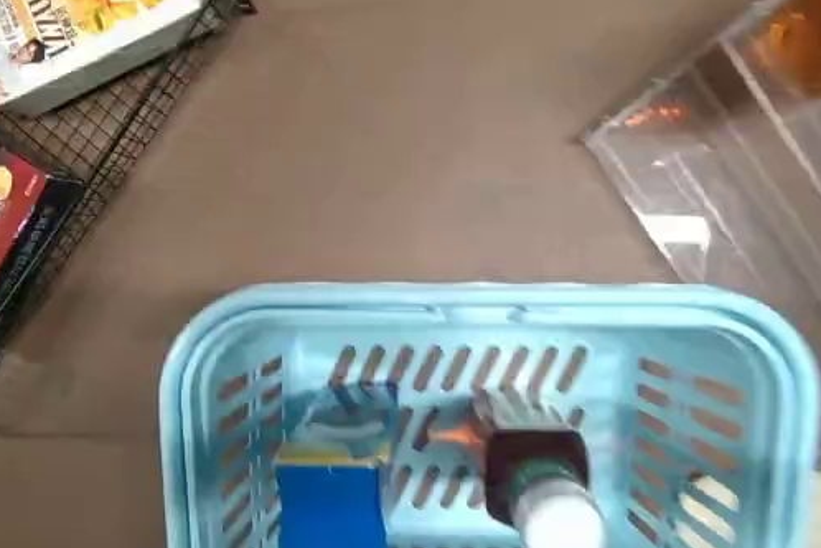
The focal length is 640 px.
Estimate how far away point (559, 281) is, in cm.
47.4
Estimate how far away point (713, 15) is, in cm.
43.9
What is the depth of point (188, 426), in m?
0.319
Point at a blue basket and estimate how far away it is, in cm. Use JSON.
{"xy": [487, 306], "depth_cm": 30.7}
